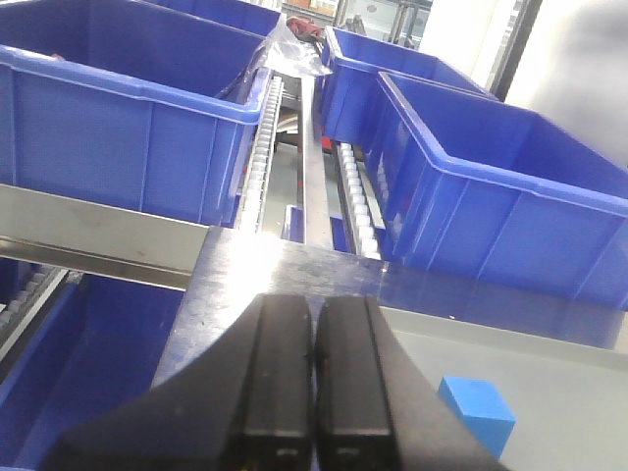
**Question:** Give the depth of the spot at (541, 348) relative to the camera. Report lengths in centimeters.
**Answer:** About 45 centimeters.

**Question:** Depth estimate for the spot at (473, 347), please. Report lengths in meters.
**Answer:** The spot at (473, 347) sits about 0.44 meters away.

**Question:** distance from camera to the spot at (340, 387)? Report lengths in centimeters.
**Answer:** Around 8 centimeters.

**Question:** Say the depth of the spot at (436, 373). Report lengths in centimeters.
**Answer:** It's about 40 centimeters away.

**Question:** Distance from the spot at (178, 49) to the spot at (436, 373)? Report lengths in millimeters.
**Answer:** Somewhere around 835 millimeters.

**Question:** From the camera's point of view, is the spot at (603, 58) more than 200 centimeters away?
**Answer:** No.

